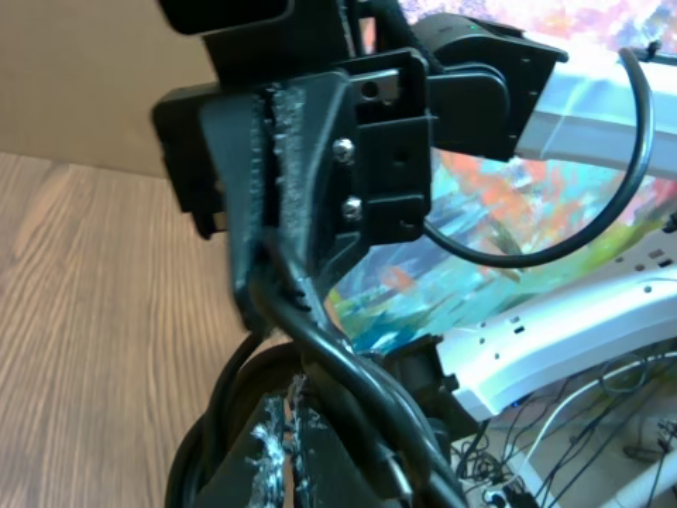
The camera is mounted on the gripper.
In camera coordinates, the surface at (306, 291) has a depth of eleven centimetres.
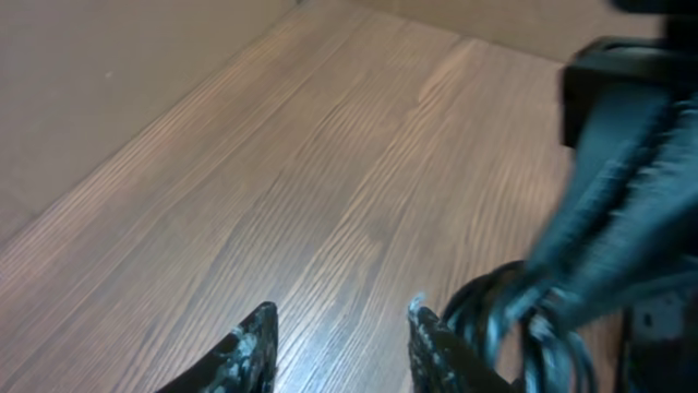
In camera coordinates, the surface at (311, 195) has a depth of fifty-two centimetres.
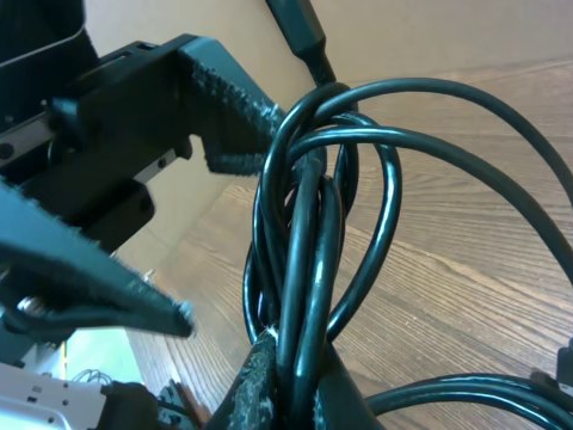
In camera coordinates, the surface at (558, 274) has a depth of thirty-seven centimetres.
